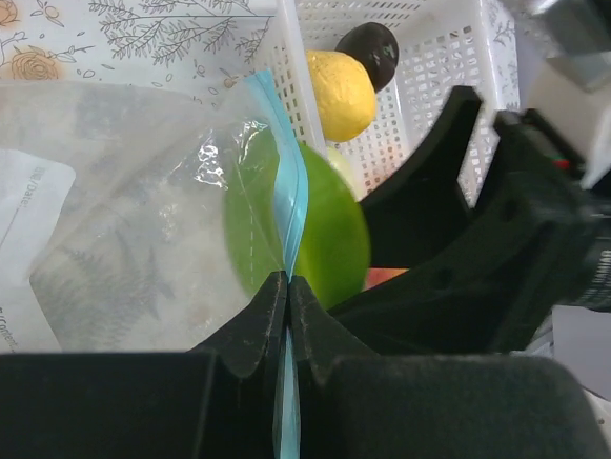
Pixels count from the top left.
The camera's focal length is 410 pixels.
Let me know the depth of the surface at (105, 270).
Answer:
approx. 29.6 centimeters
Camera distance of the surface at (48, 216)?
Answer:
approx. 27.4 centimeters
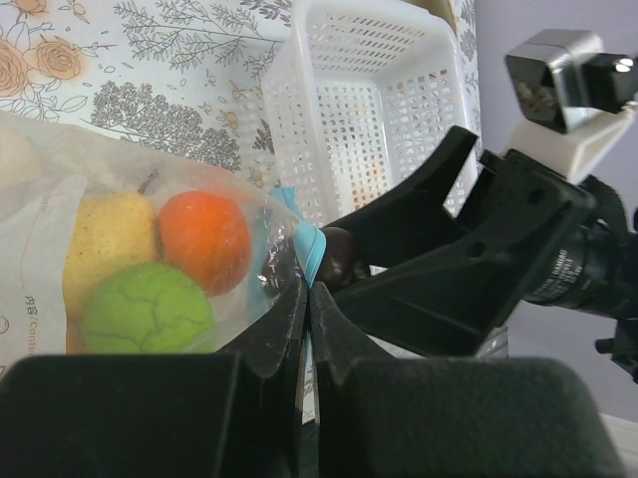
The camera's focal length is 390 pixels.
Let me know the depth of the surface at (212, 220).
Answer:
approx. 24.8 centimeters
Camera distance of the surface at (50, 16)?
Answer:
approx. 27.2 centimeters
